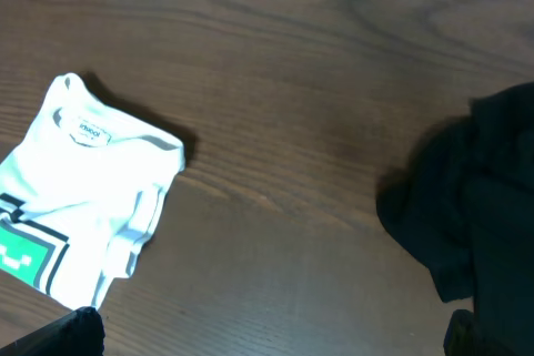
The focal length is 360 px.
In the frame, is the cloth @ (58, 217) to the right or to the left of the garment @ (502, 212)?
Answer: Left.
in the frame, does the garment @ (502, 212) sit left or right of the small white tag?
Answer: Right.
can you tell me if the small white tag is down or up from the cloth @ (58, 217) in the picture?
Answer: Up.
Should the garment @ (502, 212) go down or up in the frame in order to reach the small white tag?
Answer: Up.
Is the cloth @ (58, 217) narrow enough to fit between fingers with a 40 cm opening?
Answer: Yes.
